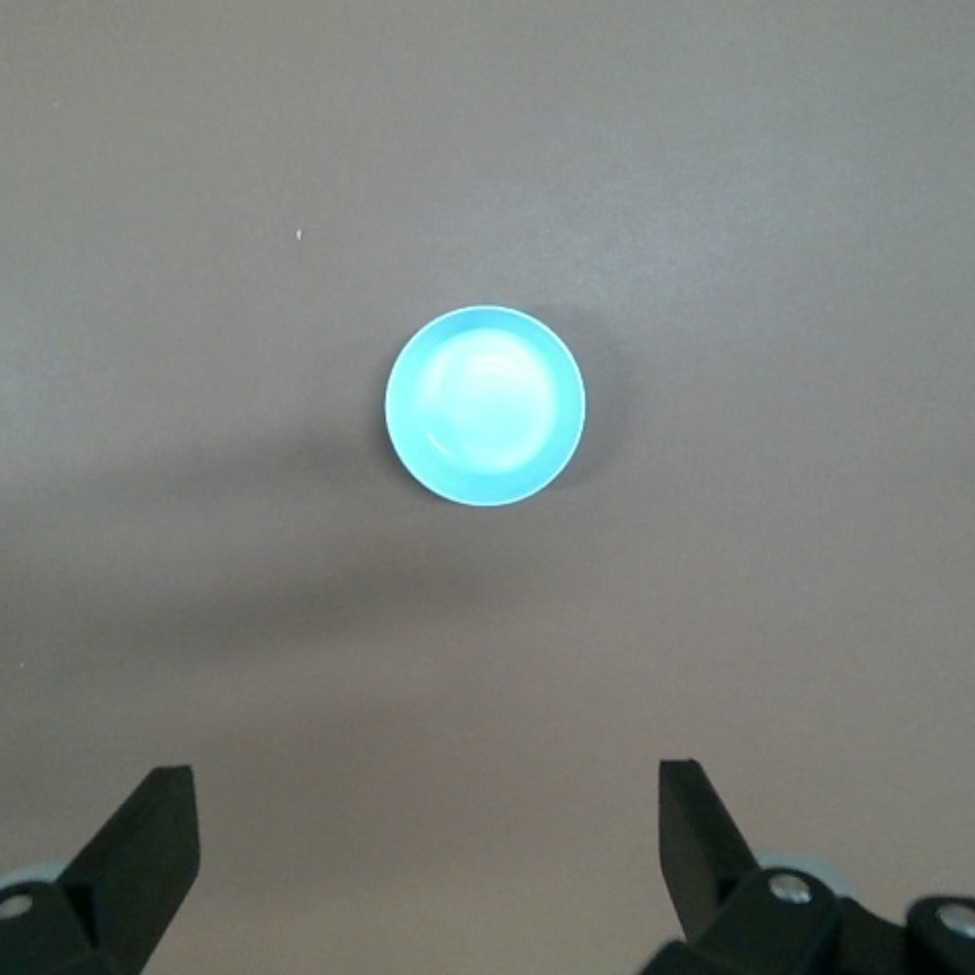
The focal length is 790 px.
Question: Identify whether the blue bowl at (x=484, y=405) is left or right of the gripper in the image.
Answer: Right

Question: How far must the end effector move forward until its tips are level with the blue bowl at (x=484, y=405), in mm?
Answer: 359 millimetres

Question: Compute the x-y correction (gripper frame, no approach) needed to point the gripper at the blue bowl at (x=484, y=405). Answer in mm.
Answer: Right 17 millimetres, up 74 millimetres

